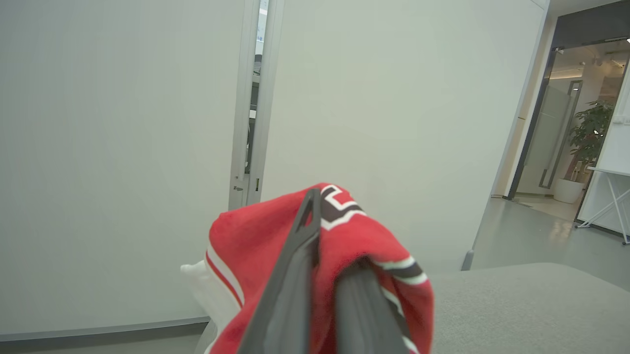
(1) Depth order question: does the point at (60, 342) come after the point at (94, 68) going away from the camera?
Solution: yes
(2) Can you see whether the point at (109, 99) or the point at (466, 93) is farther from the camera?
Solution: the point at (466, 93)
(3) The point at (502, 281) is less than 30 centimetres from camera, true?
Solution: no
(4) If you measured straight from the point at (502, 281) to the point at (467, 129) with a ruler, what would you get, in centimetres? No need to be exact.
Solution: 53 centimetres
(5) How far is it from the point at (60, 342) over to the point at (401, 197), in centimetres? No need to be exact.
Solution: 106 centimetres
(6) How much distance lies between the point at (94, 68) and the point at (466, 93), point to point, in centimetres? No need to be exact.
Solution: 103 centimetres
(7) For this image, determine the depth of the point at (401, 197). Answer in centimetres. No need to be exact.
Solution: 83 centimetres
